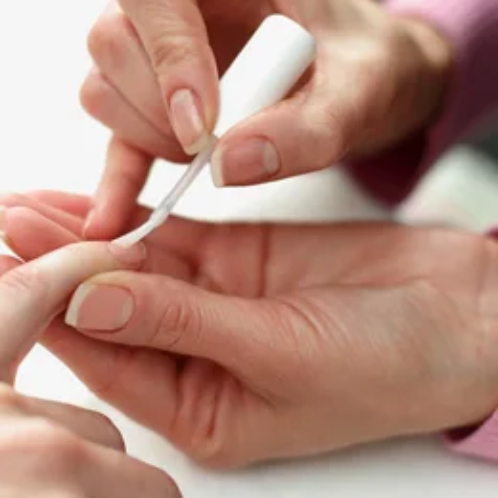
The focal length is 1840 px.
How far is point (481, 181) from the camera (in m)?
0.649
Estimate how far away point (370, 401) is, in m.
0.438
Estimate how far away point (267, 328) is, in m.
0.436
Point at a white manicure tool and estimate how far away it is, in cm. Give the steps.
Location: (244, 98)
Opposite edges: (131, 246), (299, 25)
Apparent size = √((299 − 131)² + (246 − 25)²) = 278 px
Physical size ≈ 6.7 cm
Depth = focal length × physical size / apparent size = 1840 × 6.7 / 278 = 44.3 cm
